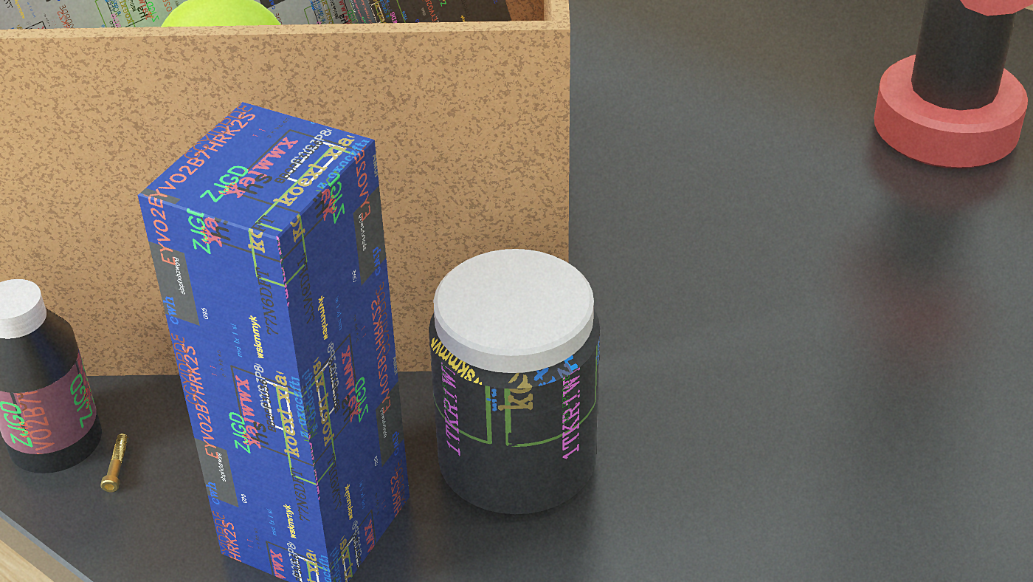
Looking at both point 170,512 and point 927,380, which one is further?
point 927,380

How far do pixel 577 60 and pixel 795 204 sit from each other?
220 mm

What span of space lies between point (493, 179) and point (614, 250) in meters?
0.18

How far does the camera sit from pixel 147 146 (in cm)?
72.8

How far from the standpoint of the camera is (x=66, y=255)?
0.77 m

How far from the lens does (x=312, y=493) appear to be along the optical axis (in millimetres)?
660

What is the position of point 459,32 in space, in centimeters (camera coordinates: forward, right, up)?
(68.5, -2.7, 12.1)

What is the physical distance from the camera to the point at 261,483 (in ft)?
2.21

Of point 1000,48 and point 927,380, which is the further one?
point 1000,48

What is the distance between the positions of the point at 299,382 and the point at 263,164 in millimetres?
92

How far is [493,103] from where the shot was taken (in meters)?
0.71

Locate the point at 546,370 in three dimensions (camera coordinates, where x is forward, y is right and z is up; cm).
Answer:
(68.6, 1.4, -3.7)

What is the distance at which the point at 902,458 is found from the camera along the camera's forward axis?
0.77 metres

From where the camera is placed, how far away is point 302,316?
23.53 inches

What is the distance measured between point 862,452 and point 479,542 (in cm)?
21.0

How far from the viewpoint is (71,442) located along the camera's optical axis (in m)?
0.77

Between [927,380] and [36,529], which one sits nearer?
[36,529]
